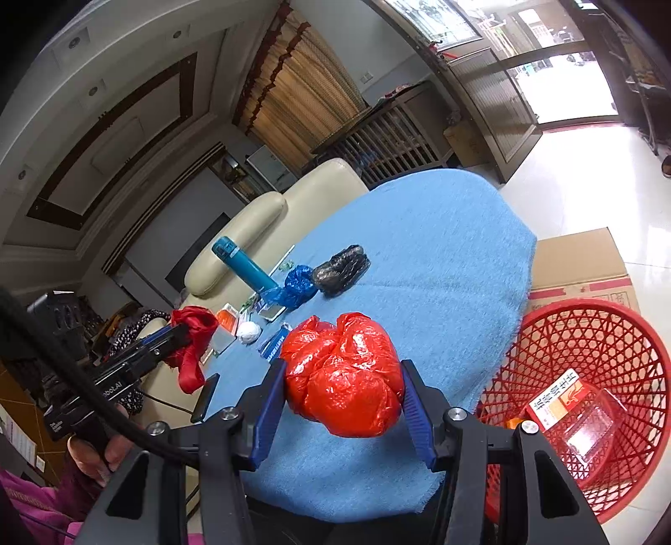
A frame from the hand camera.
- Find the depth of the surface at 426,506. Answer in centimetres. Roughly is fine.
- Roughly 15 cm.
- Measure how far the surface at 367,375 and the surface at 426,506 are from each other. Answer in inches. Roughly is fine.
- Approximately 7 in.
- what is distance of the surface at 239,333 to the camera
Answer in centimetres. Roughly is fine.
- Roughly 57 cm from the viewpoint.
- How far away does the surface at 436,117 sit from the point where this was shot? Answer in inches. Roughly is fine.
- 68 in.
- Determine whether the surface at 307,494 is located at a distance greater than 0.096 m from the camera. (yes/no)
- yes
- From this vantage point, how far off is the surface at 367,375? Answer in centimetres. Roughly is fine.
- It's about 10 cm away.
